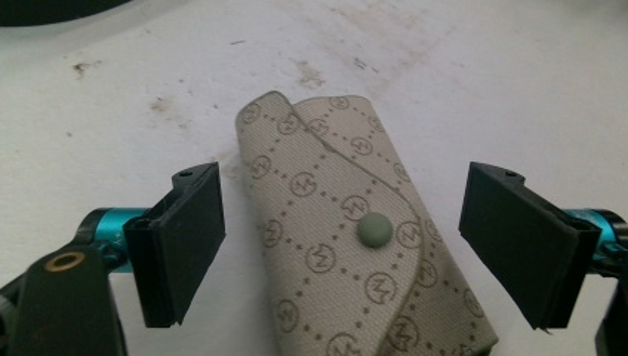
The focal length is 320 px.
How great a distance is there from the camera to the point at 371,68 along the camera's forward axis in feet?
0.589

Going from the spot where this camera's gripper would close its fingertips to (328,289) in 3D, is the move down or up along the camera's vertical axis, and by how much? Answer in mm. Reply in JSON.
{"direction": "down", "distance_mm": 23}

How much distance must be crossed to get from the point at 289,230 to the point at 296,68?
0.107 meters

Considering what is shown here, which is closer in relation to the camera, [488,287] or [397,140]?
[488,287]

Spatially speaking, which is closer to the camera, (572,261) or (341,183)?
(572,261)

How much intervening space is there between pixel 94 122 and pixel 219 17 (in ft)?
0.315

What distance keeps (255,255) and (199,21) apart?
0.147 meters

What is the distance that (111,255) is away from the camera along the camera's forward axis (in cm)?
7.1

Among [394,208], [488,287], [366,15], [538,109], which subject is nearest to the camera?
[394,208]

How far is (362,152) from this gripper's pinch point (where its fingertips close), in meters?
0.019

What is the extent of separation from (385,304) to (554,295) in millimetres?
38

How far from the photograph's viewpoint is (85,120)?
0.146 m

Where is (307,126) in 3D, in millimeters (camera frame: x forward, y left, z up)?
(114, 2, 18)

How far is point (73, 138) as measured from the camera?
0.141 metres

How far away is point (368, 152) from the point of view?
11.9 cm

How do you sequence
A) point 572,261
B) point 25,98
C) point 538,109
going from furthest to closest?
point 538,109, point 25,98, point 572,261

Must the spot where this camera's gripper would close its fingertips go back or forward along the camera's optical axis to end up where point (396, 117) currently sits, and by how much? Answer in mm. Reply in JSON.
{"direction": "forward", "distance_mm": 49}

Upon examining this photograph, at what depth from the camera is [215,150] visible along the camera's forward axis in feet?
0.471

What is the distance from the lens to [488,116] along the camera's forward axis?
0.169 meters

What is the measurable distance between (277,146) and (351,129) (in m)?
0.031

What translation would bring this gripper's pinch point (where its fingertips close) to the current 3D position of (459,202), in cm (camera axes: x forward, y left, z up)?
(2.7, -5.4, -0.3)

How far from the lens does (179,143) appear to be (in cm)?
14.4

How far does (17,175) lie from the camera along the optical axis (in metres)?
0.129

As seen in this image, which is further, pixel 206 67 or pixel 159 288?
pixel 206 67

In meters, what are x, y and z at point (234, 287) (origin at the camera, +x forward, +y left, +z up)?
(0.115, 0.028, -0.039)

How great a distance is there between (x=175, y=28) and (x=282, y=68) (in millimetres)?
69

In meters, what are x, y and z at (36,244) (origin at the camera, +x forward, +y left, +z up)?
(0.116, 0.102, -0.024)
